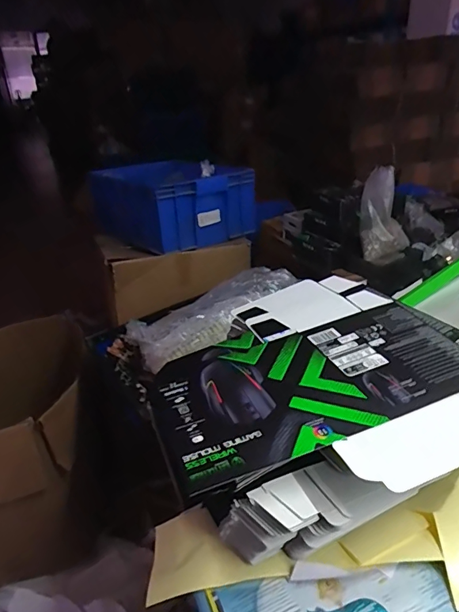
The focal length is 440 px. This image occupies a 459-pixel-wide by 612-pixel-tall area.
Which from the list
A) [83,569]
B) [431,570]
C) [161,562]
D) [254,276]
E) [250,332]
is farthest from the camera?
[83,569]

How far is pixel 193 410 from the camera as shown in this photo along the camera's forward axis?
18.56 inches

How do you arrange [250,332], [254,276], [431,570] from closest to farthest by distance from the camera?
[431,570]
[250,332]
[254,276]

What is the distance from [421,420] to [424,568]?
0.145m

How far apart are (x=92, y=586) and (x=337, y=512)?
101.5cm

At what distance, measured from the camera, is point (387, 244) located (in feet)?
3.573

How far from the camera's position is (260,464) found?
399 millimetres

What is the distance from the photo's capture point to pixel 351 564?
1.429 feet

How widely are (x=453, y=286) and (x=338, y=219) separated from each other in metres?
0.371

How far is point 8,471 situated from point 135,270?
58.5 cm

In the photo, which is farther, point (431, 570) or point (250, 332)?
point (250, 332)

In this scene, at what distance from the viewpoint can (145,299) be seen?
1.343m

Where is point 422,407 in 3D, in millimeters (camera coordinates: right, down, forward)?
(199, 104, 453)

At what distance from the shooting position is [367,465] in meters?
0.390

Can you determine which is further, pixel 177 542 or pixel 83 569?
pixel 83 569

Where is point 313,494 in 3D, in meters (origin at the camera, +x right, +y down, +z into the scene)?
(0.082, 0.185, 0.433)

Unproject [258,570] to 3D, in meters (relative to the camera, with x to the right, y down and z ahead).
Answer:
(0.029, 0.267, 0.443)

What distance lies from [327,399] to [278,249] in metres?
0.943

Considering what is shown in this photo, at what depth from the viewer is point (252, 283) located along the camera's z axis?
39.34 inches

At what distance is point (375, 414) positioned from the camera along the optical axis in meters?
0.449

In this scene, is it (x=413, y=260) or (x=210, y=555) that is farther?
(x=413, y=260)

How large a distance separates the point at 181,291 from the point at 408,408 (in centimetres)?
99.7

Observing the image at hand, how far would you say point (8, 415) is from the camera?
1310mm
